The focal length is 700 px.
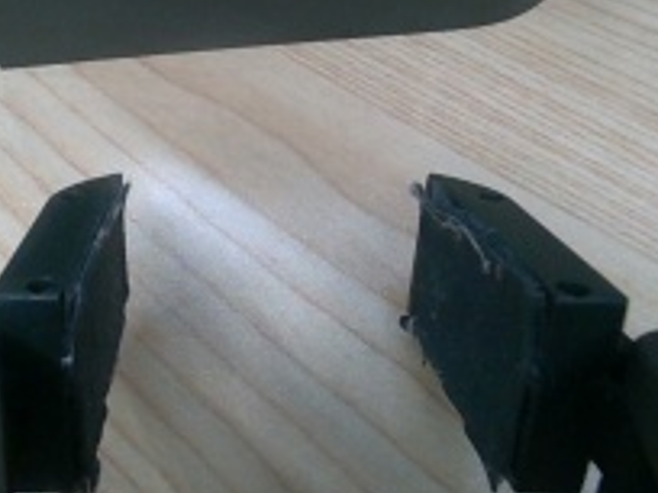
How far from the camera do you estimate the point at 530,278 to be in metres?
0.07

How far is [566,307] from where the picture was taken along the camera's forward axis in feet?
0.23

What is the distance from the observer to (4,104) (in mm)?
129

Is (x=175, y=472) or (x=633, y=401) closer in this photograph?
(x=633, y=401)

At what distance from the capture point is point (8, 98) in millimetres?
130

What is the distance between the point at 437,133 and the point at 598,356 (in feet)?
0.22

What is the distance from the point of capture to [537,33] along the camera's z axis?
0.14 meters

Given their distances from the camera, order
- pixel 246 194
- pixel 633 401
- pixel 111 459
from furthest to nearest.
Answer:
pixel 246 194 → pixel 111 459 → pixel 633 401

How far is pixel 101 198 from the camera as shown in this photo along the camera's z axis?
0.09 meters

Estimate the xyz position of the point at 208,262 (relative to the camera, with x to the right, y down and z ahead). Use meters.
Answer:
(-0.021, 0.003, 0.117)

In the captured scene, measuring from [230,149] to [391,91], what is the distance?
33mm

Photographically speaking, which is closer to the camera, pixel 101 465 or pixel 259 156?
pixel 101 465

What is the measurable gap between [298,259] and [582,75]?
6.6 cm

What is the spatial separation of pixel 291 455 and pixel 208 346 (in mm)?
21

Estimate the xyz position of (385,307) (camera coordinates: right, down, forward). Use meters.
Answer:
(0.008, 0.010, 0.116)

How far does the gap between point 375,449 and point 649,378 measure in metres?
0.05

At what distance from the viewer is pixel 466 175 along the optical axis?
0.13 metres

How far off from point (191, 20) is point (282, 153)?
0.03m

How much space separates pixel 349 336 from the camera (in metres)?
0.11

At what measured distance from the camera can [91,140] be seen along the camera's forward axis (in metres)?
0.13

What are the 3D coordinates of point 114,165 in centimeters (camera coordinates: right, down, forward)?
(-4.0, -1.5, 12.4)

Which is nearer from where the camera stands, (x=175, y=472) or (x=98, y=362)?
(x=98, y=362)

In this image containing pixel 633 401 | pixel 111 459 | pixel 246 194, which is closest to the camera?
pixel 633 401
